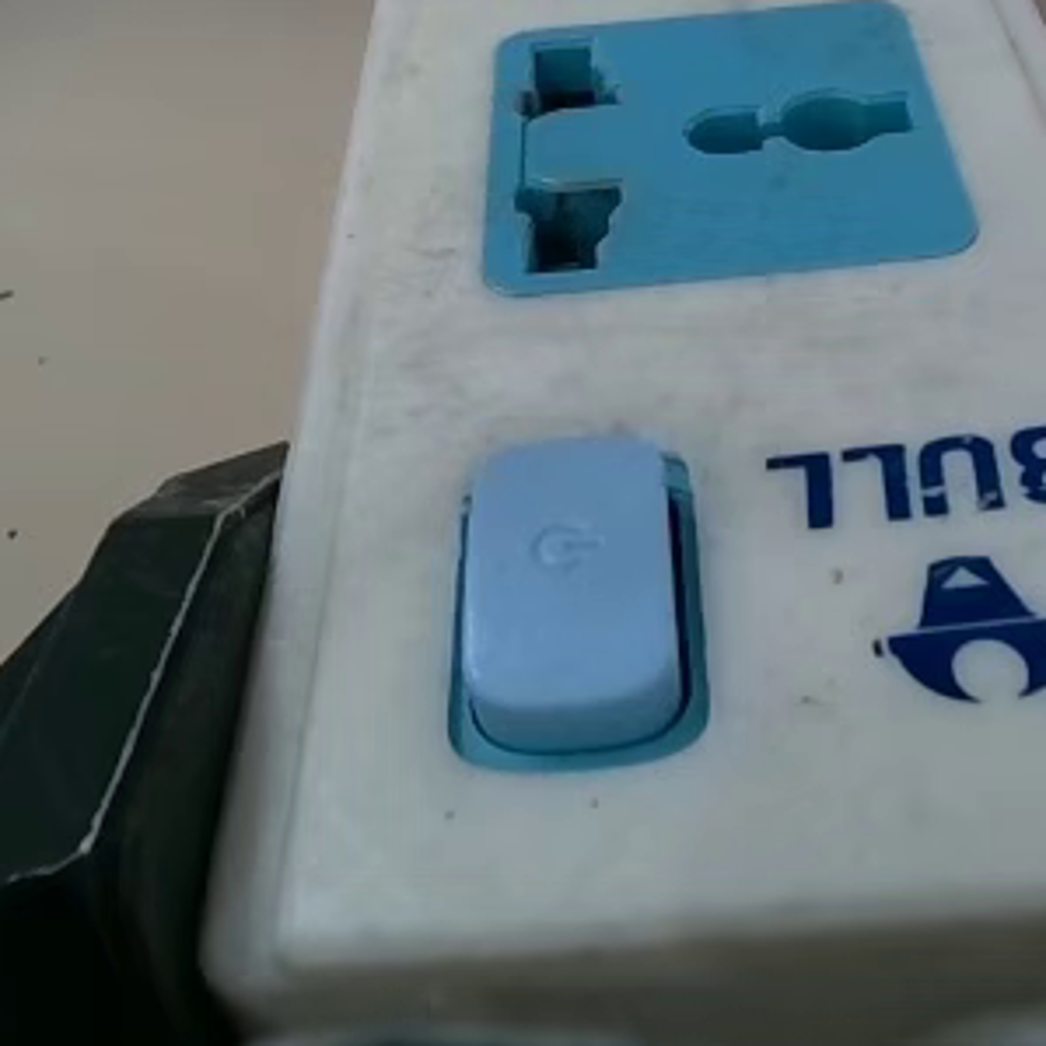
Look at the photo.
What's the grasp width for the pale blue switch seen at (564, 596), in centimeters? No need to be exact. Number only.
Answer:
1
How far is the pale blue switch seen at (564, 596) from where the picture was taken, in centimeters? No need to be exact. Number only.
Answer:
7
